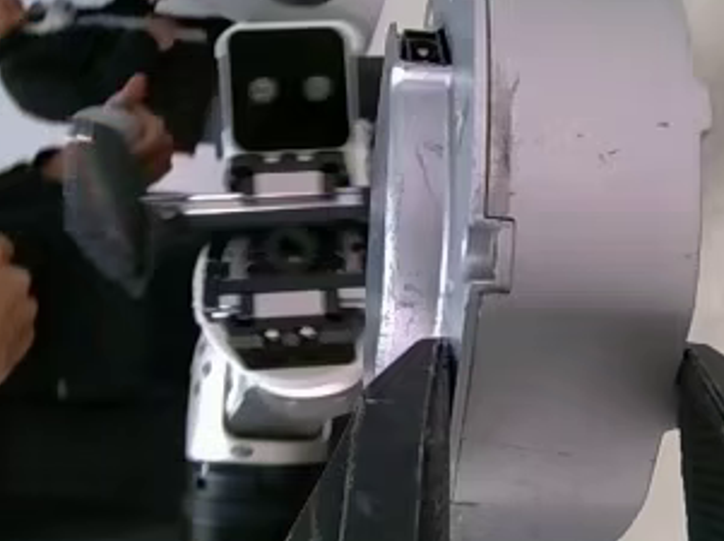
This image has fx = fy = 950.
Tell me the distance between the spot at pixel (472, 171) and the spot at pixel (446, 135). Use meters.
0.022m
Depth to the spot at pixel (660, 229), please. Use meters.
0.091m
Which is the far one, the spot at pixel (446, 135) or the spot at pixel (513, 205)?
The spot at pixel (446, 135)
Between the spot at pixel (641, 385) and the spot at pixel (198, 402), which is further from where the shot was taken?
The spot at pixel (198, 402)
